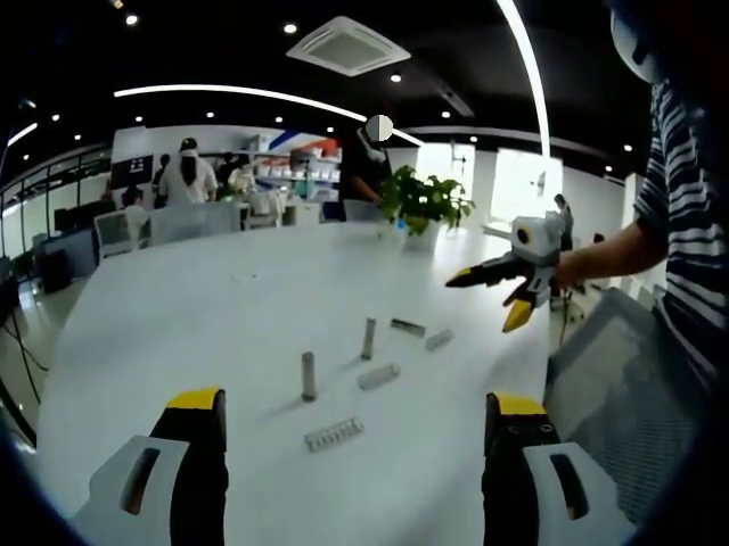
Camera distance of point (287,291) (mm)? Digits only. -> 469
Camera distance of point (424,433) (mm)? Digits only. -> 193
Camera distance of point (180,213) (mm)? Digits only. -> 857
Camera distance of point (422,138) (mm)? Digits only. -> 5042
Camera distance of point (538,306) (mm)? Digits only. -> 236
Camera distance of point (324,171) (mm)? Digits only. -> 4754
